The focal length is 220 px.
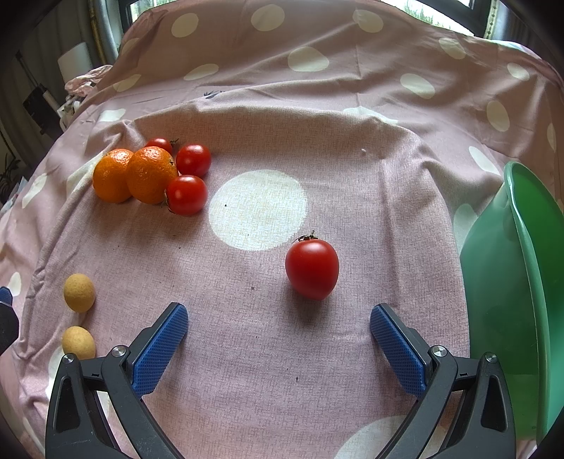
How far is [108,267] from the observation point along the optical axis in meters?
0.12

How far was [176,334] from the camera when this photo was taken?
9.0 cm

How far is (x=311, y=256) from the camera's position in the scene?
0.332ft

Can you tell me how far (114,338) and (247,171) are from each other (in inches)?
6.03

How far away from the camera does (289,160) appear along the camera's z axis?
0.16 m

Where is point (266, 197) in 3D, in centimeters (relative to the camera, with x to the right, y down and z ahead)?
(-1.0, -3.1, 14.9)

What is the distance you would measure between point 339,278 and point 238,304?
0.187 ft

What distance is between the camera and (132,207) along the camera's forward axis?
14.4 centimetres

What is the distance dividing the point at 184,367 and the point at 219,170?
0.14m

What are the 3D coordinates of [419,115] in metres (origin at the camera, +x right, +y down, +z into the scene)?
(0.199, -0.182, 0.227)

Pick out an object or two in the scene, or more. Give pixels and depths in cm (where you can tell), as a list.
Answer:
- green plastic basin [529,282]
- pink polka-dot cloth [317,124]: 15.6 cm

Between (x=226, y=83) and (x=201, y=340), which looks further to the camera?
(x=226, y=83)

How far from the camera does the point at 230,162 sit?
0.17 m

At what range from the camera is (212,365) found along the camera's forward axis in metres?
0.10

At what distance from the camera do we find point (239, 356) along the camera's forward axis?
0.10 meters

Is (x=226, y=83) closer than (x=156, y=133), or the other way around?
(x=156, y=133)

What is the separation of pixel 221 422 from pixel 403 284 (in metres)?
0.12

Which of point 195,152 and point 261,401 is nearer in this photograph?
point 261,401
